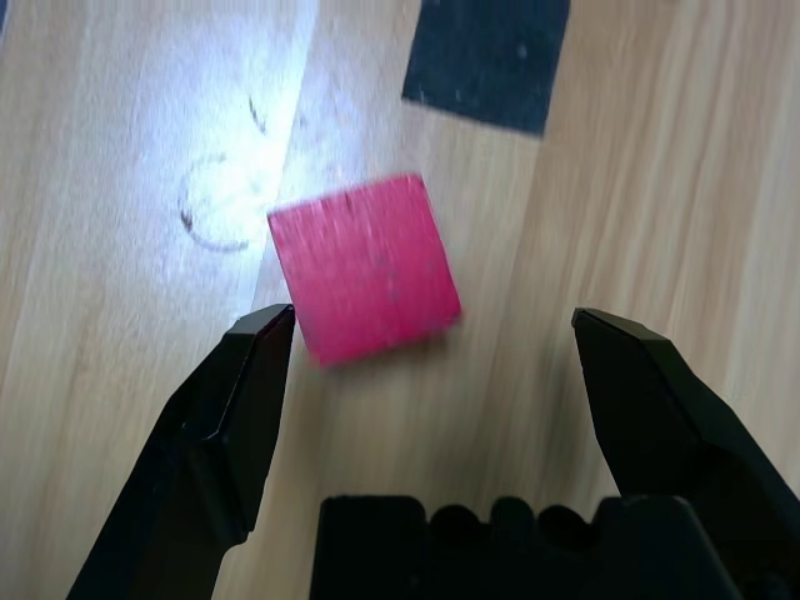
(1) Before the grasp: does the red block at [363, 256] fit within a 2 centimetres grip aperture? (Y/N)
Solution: N
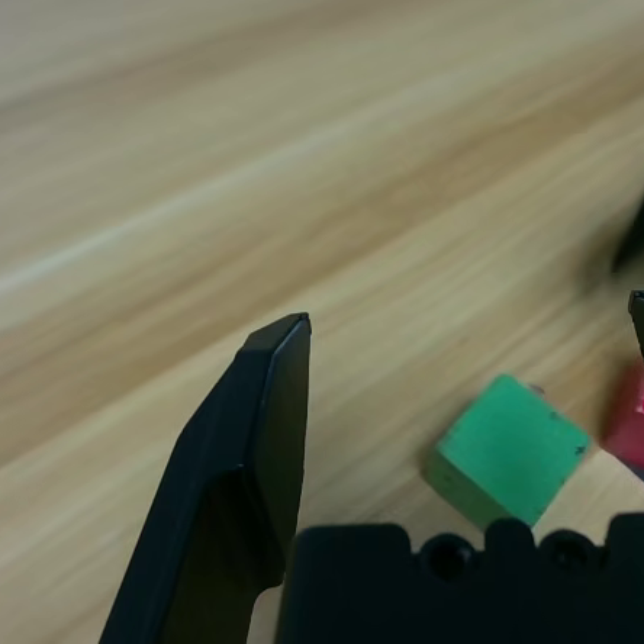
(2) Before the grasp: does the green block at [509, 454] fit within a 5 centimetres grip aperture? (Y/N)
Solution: Y
